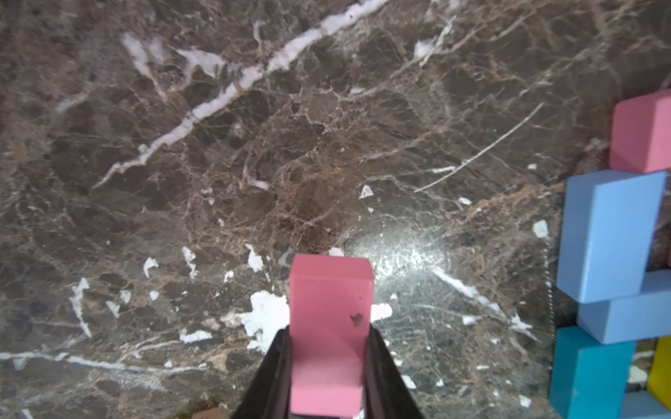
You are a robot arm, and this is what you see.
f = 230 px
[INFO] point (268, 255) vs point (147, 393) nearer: Point (268, 255)
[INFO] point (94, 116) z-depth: 4.4 in
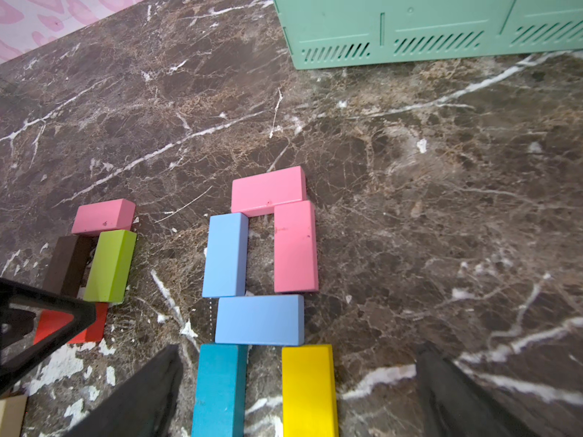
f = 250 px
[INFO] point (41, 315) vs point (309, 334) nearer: Point (309, 334)
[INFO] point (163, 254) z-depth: 9.0 in
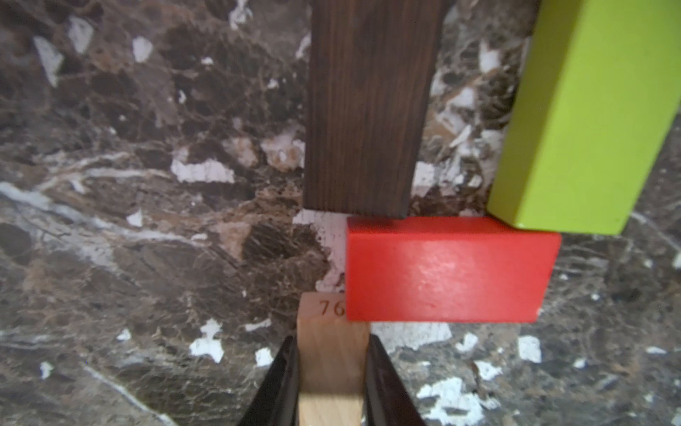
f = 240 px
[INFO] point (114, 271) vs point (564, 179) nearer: Point (564, 179)
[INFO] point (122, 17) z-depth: 2.6 in
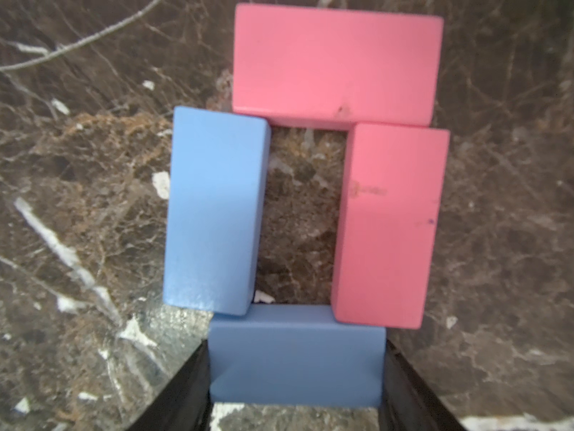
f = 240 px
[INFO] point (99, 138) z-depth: 3.6 in
